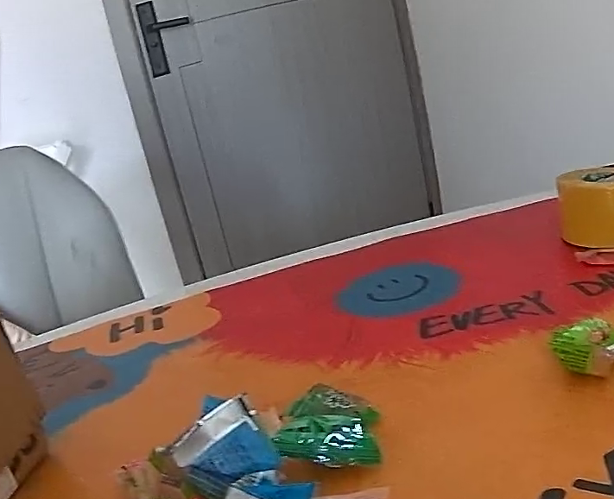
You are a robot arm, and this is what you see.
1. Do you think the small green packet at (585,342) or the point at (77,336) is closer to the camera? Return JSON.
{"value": "small green packet at (585,342)"}
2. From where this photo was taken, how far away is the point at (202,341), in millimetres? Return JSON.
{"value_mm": 471}
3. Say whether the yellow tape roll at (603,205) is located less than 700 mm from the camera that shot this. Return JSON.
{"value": true}
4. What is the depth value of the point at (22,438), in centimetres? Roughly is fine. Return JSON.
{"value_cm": 33}
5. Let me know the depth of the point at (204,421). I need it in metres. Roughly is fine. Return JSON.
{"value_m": 0.28}
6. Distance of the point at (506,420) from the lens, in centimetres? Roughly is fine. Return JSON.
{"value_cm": 30}
